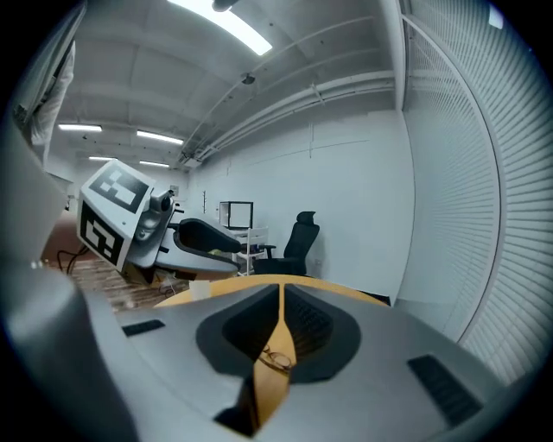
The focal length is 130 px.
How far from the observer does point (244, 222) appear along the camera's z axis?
207.2cm

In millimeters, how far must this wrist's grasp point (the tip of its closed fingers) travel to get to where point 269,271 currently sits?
1377

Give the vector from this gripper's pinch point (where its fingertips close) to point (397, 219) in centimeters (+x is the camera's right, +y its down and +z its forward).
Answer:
(129.9, -5.4, 107.5)

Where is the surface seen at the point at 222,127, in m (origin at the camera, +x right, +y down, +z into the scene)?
(-1.629, -2.548, 2.961)

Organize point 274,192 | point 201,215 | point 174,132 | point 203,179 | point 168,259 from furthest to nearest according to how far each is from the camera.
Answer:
point 203,179
point 174,132
point 274,192
point 201,215
point 168,259

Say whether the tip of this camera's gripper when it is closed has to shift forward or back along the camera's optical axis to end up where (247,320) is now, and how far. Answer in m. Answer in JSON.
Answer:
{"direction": "back", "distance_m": 0.040}

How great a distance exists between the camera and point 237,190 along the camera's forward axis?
303.6 cm

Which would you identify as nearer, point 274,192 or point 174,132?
point 274,192

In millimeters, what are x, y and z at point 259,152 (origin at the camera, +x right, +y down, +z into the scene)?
(-472, -1443, 2579)

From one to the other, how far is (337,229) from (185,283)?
2313mm

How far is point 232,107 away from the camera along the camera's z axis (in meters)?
2.335

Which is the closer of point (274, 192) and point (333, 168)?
point (333, 168)

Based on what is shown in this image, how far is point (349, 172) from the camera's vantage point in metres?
1.551

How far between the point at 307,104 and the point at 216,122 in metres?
2.697

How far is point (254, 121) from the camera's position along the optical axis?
202.5 centimetres

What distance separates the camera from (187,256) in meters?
0.119

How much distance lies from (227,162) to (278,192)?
2.120m

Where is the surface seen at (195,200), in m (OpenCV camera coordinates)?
(-3.652, -0.811, 4.917)

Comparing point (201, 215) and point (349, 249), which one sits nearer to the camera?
point (201, 215)

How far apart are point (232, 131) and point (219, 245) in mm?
2947

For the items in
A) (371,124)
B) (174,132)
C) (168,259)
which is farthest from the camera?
(174,132)

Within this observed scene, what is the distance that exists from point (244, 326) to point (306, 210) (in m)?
1.965

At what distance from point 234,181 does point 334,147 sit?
2440mm

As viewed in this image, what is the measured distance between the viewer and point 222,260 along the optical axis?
14.5cm

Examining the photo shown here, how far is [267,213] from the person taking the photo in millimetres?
2450

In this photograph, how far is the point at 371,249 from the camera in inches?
54.54

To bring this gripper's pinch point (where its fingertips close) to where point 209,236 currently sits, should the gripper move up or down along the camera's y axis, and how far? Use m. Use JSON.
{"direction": "up", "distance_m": 0.030}
